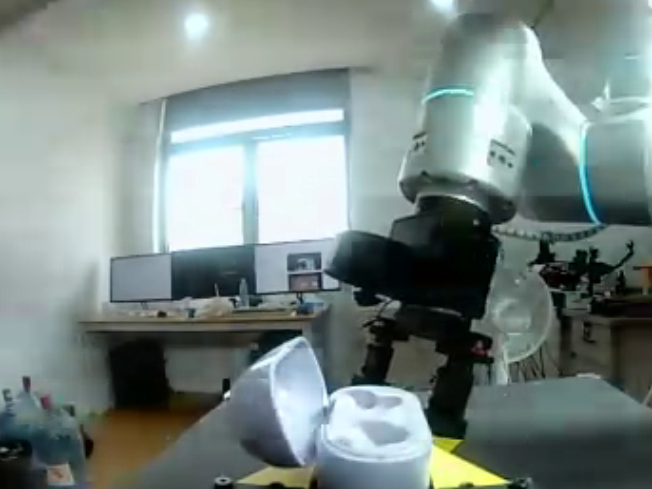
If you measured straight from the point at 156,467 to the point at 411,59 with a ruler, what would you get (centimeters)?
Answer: ~302.8 cm
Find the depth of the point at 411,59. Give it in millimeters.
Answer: ~2777 mm
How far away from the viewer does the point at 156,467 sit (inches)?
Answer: ~15.4 in
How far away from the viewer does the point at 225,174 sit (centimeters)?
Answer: ~313.3 cm
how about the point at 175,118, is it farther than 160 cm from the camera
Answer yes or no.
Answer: yes
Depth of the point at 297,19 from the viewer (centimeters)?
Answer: ~228.5 cm
